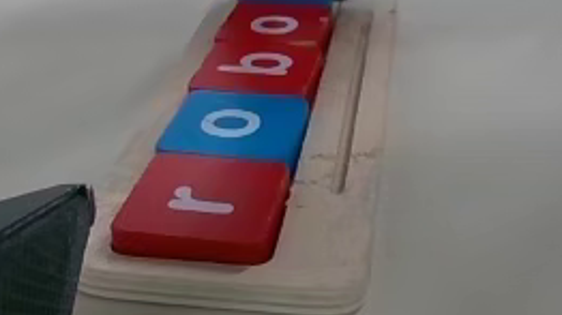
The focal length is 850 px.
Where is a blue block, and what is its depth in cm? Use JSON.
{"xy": [230, 125], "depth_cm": 20.1}
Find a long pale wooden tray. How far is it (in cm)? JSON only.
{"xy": [316, 275], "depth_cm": 16.0}
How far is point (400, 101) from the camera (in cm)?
23.3
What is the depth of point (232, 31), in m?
0.250
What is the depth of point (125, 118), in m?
0.226
